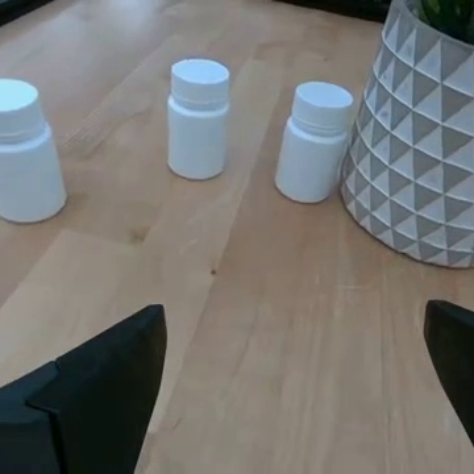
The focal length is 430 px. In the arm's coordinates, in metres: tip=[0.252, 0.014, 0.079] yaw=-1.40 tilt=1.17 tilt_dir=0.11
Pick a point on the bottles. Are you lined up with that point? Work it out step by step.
Bottles: pixel (200, 119)
Spot straight below the gripper: (244, 452)
Error right in the image ≈ -0.038 m
Error up in the image ≈ 0.174 m
Image right, in the arm's axes = (cos(yaw), sin(yaw)) = (cos(-1.40), sin(-1.40)) = (0.170, -0.985)
Image up, in the arm's axes = (-sin(yaw), cos(yaw)) = (0.985, 0.170)
Move = error right × image right + error up × image up = -0.038 × (0.170, -0.985) + 0.174 × (0.985, 0.170) = (0.165, 0.067) m
New position = tip + move = (0.252, 0.014) + (0.165, 0.067) = (0.417, 0.081) m
Distance to move = √(0.165² + 0.067²) = 0.178 m
Lined up (within 0.02 m)? 0.178 ≥ 0.02, so no
